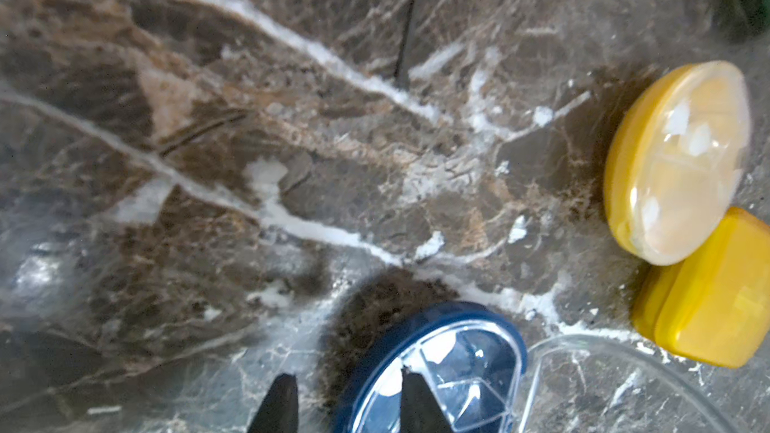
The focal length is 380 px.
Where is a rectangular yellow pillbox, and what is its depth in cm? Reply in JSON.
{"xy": [708, 303], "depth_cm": 17.2}
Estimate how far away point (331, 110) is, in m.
0.102
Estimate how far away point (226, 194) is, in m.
0.096
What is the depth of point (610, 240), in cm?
16.7
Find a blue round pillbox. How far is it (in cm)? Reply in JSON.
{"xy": [454, 343], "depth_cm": 12.9}
